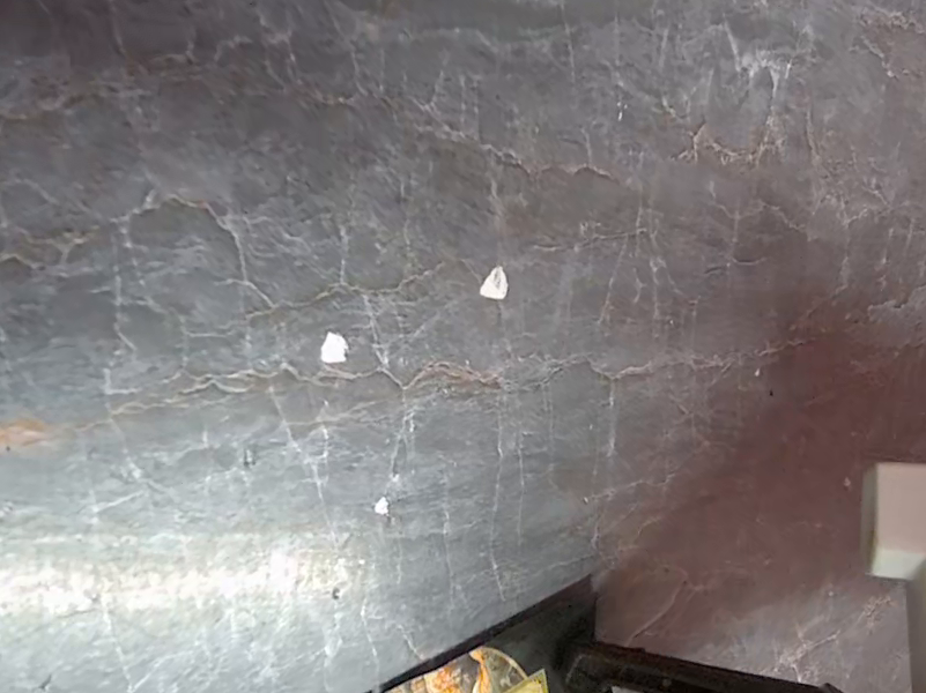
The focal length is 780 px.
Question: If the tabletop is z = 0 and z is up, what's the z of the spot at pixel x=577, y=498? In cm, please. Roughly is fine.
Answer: 0 centimeters

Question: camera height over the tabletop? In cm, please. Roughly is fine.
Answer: 17 centimeters

